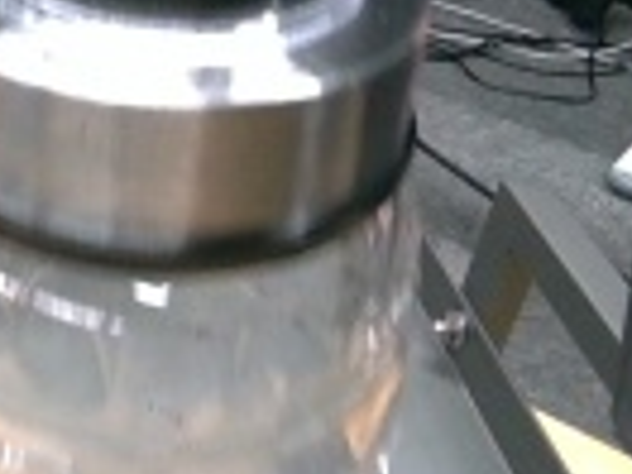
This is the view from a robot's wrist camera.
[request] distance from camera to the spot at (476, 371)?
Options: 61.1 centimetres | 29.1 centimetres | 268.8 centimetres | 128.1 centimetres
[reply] 29.1 centimetres
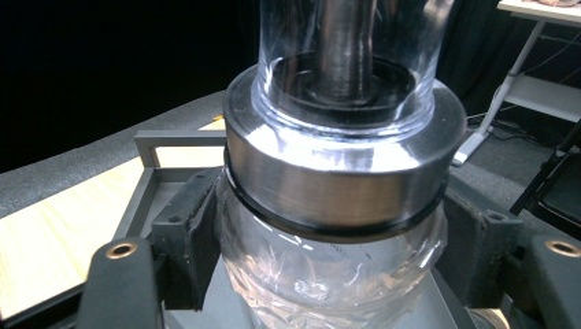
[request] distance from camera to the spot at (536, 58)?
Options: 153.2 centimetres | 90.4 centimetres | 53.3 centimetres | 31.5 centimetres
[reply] 153.2 centimetres
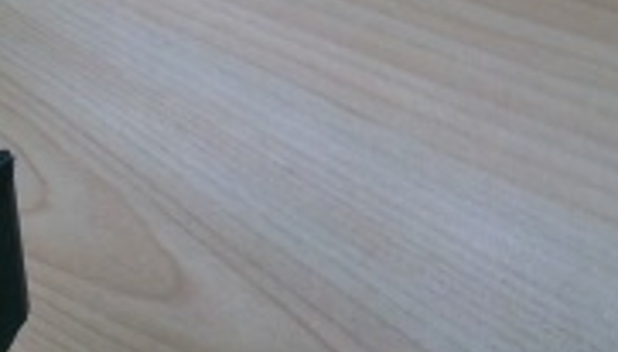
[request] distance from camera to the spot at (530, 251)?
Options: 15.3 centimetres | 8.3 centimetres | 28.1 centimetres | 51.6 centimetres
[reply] 15.3 centimetres
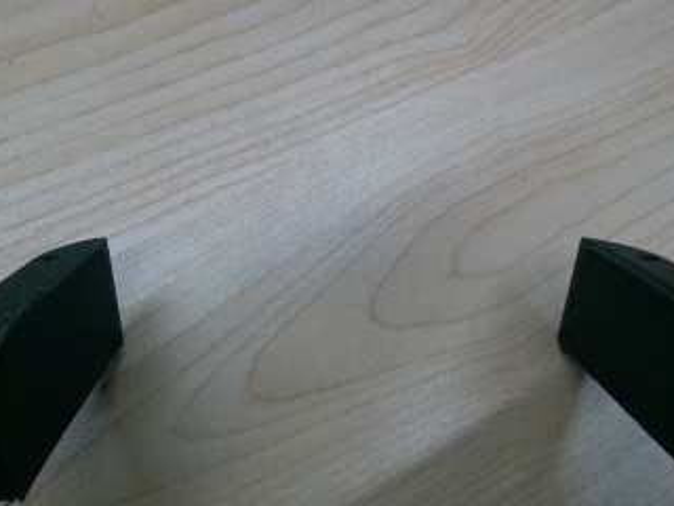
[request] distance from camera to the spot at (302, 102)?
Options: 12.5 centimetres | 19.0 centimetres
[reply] 12.5 centimetres
